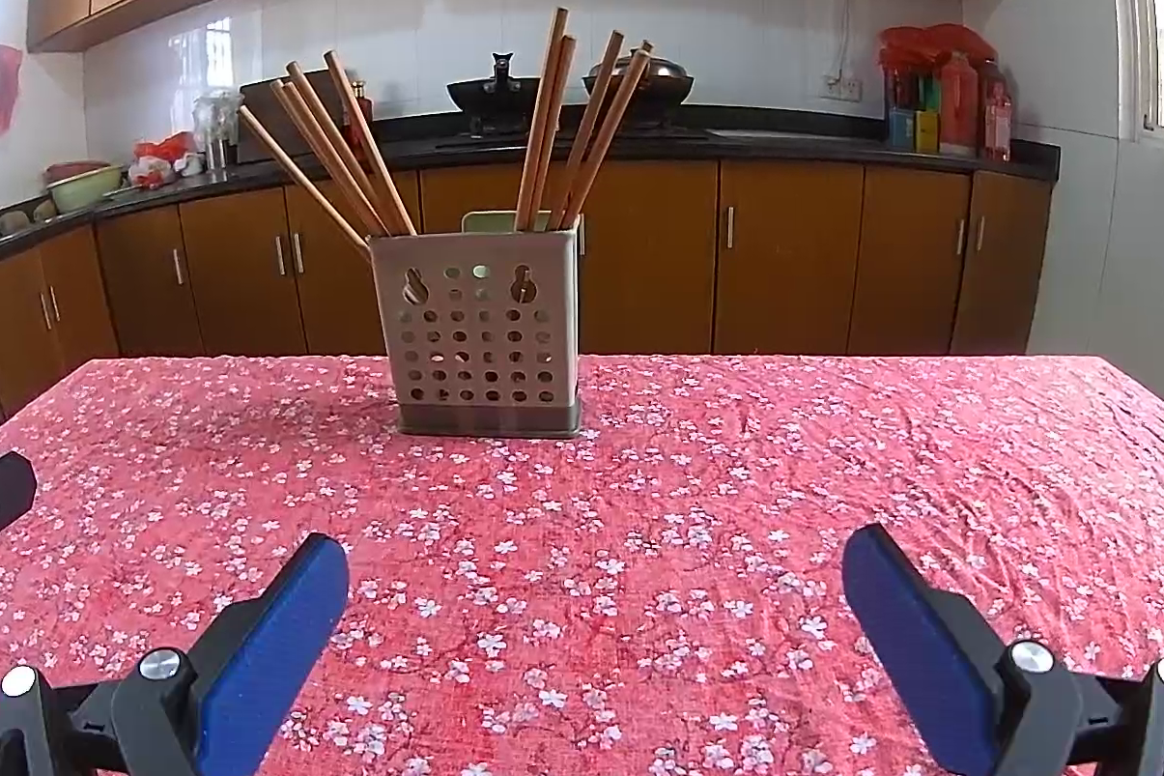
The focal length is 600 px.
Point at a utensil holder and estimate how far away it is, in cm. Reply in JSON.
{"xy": [477, 313], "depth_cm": 37.3}
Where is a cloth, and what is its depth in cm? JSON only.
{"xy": [600, 732], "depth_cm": 20.0}
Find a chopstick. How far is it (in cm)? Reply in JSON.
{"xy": [391, 199], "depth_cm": 33.3}
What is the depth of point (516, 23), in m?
1.75
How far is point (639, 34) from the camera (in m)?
1.79
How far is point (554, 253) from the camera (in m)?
0.35
